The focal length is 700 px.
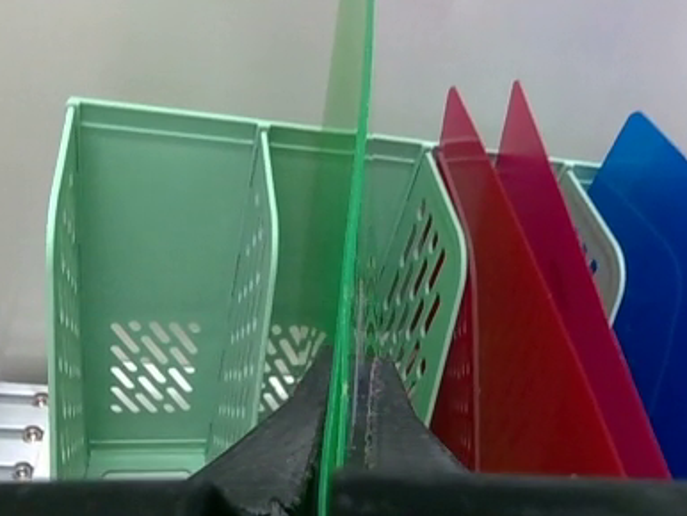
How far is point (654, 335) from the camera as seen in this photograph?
1.072 feet

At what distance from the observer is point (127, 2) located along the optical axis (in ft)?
1.186

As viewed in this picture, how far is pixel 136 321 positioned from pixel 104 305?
0.071ft

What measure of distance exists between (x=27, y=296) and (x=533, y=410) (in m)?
0.390

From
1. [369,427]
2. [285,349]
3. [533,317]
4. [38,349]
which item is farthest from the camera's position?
[38,349]

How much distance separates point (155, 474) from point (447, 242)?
284 millimetres

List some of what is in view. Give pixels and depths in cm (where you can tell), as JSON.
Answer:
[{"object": "mint-green rack", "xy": [155, 271], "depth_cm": 37.0}, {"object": "upright green folder", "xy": [351, 127]}]

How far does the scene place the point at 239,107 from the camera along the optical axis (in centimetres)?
40.5

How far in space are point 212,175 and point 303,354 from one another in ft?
0.489

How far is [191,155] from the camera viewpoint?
1.075 ft

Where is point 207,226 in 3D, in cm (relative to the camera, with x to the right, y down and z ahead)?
(-6.8, -1.5, 35.6)

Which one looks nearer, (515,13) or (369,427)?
(369,427)

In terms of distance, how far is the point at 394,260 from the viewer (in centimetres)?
37.2

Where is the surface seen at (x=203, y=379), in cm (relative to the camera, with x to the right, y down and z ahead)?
(-8.6, 7.6, 43.8)

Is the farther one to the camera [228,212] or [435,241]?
[228,212]

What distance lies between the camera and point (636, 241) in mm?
333

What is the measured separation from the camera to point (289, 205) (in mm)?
353

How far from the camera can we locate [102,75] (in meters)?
0.387
